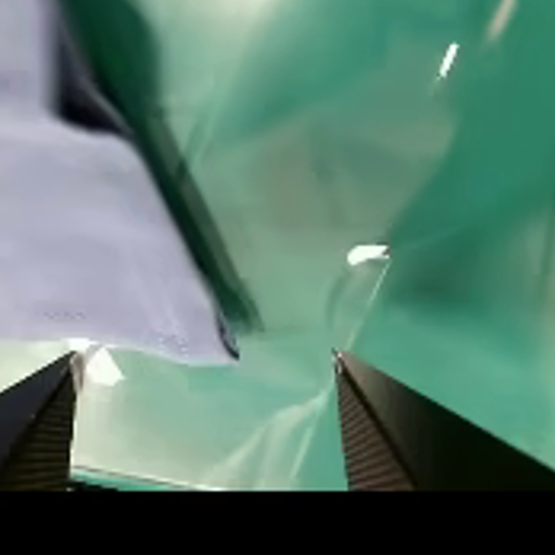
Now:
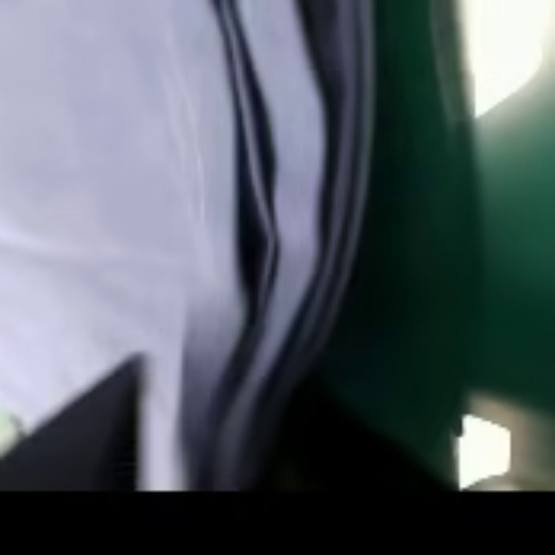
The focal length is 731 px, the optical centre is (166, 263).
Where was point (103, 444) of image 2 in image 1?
on the gripper
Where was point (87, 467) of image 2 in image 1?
on the gripper
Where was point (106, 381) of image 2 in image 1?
on the gripper
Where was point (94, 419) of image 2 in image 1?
on the gripper
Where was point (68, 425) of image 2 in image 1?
on the gripper
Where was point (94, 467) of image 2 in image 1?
on the gripper
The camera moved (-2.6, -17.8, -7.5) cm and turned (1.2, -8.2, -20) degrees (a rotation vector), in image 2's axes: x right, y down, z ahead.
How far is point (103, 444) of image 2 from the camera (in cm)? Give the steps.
Same point in image 1: it moves with the camera, so can't triangulate
Depth by eye ≈ 11.9 cm
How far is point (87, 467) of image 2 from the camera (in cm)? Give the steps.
Same point in image 1: it moves with the camera, so can't triangulate
Depth by eye ≈ 11.1 cm
